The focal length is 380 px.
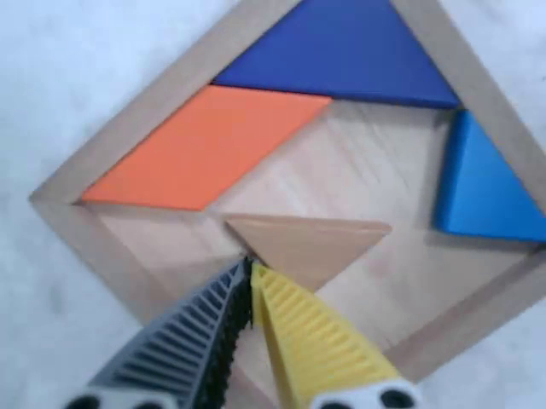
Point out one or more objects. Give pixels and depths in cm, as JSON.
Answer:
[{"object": "dark blue triangle", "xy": [341, 51], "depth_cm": 10.7}, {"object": "plain triangle", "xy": [311, 243], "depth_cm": 11.9}, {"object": "light blue triangle", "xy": [482, 182], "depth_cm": 11.1}]

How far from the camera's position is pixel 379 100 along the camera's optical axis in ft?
0.37

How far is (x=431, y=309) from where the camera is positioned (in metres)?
0.13

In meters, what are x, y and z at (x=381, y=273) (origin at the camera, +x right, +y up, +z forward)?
(0.035, -0.022, 0.125)

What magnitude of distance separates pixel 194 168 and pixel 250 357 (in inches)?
2.59

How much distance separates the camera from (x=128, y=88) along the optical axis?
0.12 metres

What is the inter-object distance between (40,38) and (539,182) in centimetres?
15.3

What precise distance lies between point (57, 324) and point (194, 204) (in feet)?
0.21

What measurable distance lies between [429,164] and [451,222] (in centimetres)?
1.9

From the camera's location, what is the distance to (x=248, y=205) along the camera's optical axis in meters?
0.12

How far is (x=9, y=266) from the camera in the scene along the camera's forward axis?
0.13 metres

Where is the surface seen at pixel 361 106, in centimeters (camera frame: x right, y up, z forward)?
(2.7, 3.0, 11.6)

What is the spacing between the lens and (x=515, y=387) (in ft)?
0.43

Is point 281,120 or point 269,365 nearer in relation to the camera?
point 281,120

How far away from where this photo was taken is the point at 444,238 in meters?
0.12

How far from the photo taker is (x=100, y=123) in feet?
0.39
